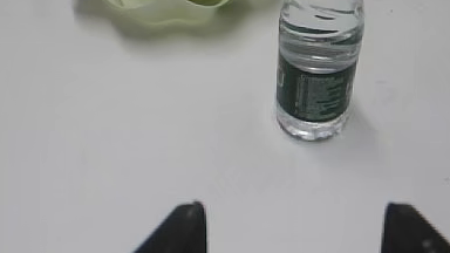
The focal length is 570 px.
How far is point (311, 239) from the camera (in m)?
0.395
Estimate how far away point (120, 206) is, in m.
0.407
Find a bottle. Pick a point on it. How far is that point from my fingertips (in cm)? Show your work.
Where the fingertips would meet: at (291, 241), depth ≈ 12.0 cm
Bottle: at (322, 6), depth ≈ 36.5 cm
Ahead = object depth − fingertip depth = 36.5 − 12.0 = 24.5 cm
Right of the fingertips ≈ 2.5 cm
Down from the fingertips ≈ -8.5 cm
Total distance = √(ahead² + right² + down²) = √(24.5² + 2.5² + (-8.5)²) = 26.1 cm
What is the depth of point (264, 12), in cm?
56.0
